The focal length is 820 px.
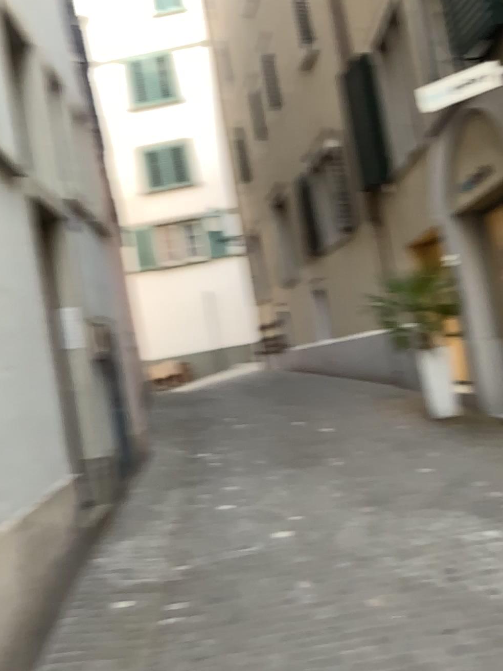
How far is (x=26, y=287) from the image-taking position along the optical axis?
4919 mm

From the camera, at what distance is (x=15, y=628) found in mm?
3346

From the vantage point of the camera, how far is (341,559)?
4.33 metres

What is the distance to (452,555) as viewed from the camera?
4120 mm

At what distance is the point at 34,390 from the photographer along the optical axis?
4599 mm

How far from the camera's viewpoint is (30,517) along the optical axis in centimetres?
402

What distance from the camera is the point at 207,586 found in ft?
13.9

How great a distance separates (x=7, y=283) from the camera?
14.3 feet

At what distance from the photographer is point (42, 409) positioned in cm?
474
